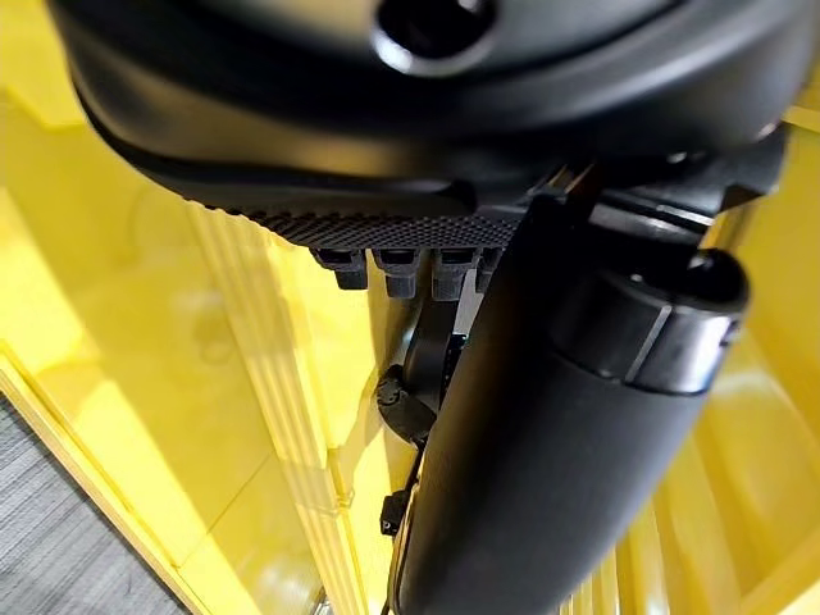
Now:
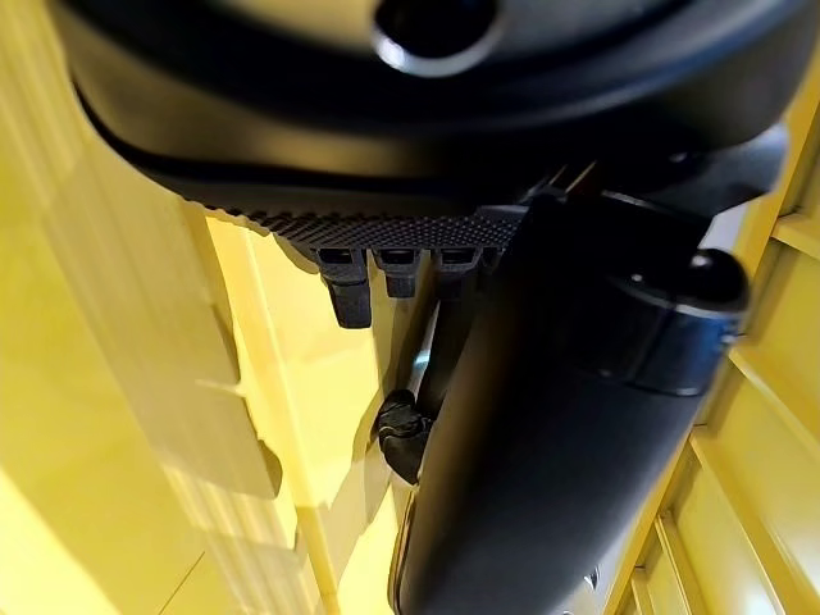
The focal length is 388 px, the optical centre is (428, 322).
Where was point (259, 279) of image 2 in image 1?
[309, 336]
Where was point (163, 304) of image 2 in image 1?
[272, 344]
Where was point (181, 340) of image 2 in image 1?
[278, 357]
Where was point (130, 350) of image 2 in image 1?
[255, 358]
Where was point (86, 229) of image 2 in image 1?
[247, 317]
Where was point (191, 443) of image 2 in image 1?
[276, 397]
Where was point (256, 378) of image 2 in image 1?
[307, 373]
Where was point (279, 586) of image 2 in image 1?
[312, 470]
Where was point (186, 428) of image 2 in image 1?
[274, 390]
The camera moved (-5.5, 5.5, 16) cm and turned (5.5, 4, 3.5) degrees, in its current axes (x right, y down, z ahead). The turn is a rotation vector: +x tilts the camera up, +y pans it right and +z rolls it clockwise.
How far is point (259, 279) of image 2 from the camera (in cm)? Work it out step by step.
Match in image 1: (309, 336)
Lens distortion: small
With the camera's turn undone = (309, 336) rotated by (-5.5, -4, -3.5) degrees = (280, 383)
Disparity in y = 383 - 279 = 104 px
Pixels from centre = 383 - 322 = 61 px
Depth = (focal length * move down - pixels from centre * move ahead) / disparity = (388 * 5.5 - 61 * 16) / 104 = (2134 - 976) / 104 = 1158 / 104 = 11.1 cm
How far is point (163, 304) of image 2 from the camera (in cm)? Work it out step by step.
Match in image 1: (272, 344)
Lens distortion: small
With the camera's turn undone = (272, 344) rotated by (-5.5, -4, -3.5) degrees = (240, 394)
Disparity in y = 394 - 304 = 90 px
Pixels from centre = 394 - 322 = 72 px
Depth = (focal length * move down - pixels from centre * move ahead) / disparity = (388 * 5.5 - 72 * 16) / 90 = (2134 - 1152) / 90 = 982 / 90 = 10.9 cm
